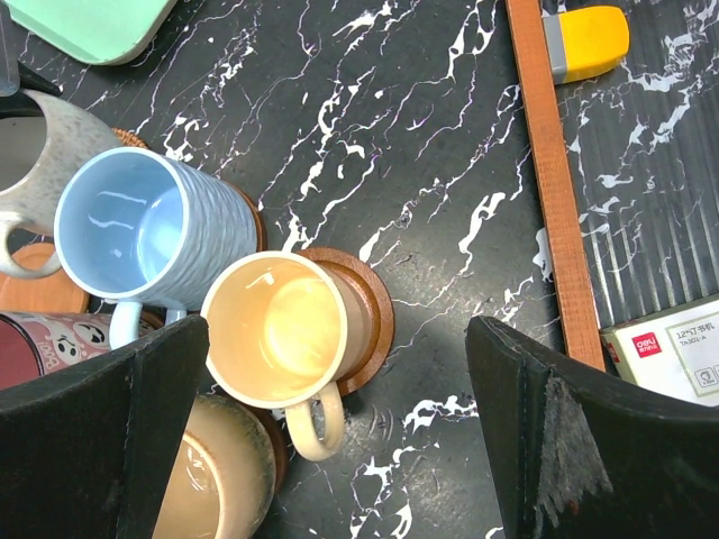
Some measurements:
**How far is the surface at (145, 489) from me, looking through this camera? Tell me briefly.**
Its depth is about 10.3 cm.

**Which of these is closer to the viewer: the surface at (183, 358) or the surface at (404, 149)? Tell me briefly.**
The surface at (183, 358) sits closer.

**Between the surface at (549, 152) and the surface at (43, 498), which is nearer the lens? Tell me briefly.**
The surface at (43, 498), I think.

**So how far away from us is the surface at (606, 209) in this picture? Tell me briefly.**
Its depth is about 30.6 cm.

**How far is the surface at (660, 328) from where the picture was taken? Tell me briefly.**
25.6 cm.

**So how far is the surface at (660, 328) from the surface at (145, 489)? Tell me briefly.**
Looks like 27.4 cm.

